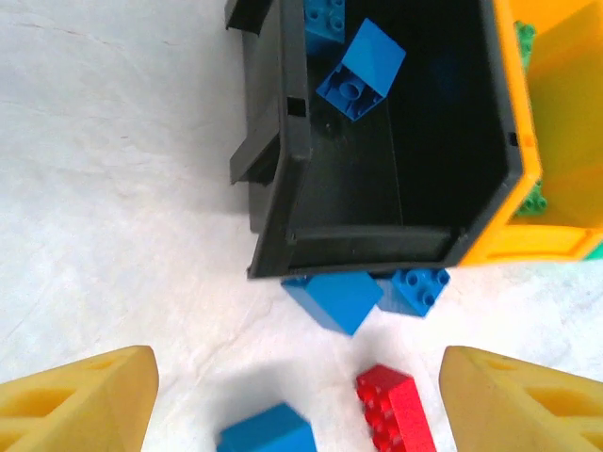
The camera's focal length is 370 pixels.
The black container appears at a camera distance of 23.5 centimetres.
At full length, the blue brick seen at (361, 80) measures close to 4.9 centimetres.
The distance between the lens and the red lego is 20.0 centimetres.
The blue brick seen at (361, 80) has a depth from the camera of 20.5 centimetres.
